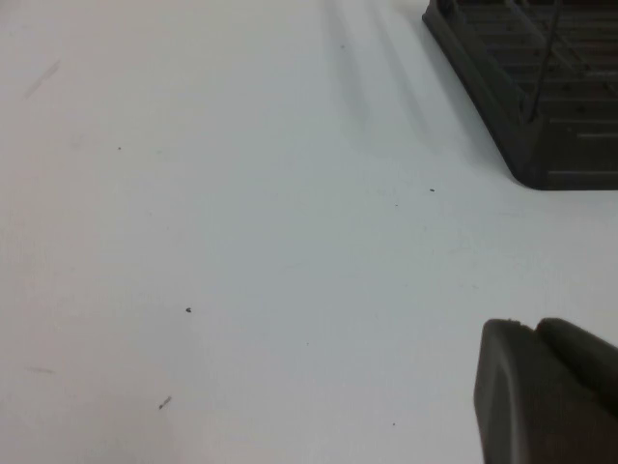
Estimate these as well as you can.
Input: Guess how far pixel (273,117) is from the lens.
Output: 46.8 centimetres
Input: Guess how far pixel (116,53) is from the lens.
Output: 56.4 centimetres
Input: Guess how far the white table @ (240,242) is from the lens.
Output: 35.3 centimetres
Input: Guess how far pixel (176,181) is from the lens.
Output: 40.4 centimetres
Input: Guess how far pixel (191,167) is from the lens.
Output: 41.6 centimetres
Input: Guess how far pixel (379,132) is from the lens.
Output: 44.9 centimetres
